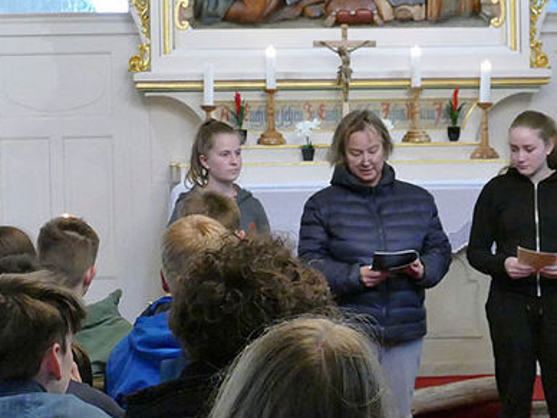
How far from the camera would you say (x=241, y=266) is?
2761 mm

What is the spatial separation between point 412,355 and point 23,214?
3838 millimetres

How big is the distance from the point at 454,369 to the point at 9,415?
6.57 m

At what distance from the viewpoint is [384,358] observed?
5.76 metres

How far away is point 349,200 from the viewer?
19.3 feet

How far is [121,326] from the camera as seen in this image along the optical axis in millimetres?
4818

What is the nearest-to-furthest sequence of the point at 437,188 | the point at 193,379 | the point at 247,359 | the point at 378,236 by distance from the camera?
1. the point at 247,359
2. the point at 193,379
3. the point at 378,236
4. the point at 437,188

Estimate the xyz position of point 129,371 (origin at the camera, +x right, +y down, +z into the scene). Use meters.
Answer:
(-0.37, 0.41, 3.80)

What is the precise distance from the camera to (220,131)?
6.02 m

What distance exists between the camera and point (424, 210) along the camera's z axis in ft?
19.3

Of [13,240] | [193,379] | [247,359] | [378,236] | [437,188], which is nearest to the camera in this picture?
[247,359]

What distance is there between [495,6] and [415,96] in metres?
0.77

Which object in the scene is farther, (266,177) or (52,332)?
(266,177)

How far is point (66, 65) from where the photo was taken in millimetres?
9021

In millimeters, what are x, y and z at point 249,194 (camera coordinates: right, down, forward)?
(-123, -60, 6371)

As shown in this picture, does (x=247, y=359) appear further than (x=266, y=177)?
No

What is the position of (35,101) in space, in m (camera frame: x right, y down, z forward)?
(-1.43, -0.64, 9.03)

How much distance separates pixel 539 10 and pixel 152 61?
233 cm

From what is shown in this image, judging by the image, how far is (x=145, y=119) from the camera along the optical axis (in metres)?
9.02

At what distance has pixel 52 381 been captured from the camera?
2897mm

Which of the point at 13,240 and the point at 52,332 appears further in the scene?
the point at 13,240

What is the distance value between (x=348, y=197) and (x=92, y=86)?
3.47 metres

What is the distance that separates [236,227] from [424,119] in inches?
186
